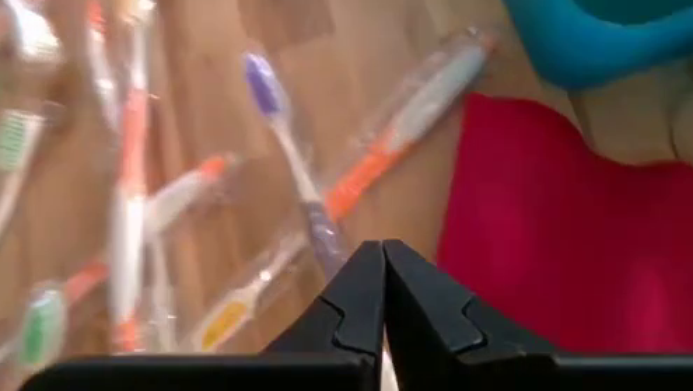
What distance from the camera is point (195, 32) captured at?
0.736ft

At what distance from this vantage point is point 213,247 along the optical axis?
20.3 cm

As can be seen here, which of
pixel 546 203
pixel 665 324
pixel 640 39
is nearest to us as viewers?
pixel 640 39

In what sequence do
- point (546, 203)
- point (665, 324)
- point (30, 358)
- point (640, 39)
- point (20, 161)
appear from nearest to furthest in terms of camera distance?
point (640, 39) → point (665, 324) → point (546, 203) → point (30, 358) → point (20, 161)

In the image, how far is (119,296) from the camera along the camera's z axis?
182mm

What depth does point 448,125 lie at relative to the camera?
194mm

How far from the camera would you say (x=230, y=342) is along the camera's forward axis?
0.637 feet

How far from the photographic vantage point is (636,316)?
14.7cm

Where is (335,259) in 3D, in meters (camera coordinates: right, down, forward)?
(-0.005, 0.027, 0.190)

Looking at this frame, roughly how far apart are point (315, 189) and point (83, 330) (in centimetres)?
12.4

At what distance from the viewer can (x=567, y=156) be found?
17.4 centimetres

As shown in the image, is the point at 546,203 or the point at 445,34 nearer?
the point at 546,203

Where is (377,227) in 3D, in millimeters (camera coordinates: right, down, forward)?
(13, 13, 192)

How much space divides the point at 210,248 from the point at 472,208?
0.376 feet

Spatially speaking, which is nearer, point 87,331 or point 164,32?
point 87,331

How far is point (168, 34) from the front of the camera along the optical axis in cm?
22.7

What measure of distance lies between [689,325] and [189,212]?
19.5cm

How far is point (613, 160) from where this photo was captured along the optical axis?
0.584 feet

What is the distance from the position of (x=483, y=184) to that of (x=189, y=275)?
0.13m

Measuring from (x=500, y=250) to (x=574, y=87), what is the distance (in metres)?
0.07

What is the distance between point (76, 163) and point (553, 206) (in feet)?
0.72

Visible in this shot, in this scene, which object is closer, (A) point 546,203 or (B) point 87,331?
(A) point 546,203

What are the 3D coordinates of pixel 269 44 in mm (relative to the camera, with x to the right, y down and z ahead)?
(-37, -73, 216)
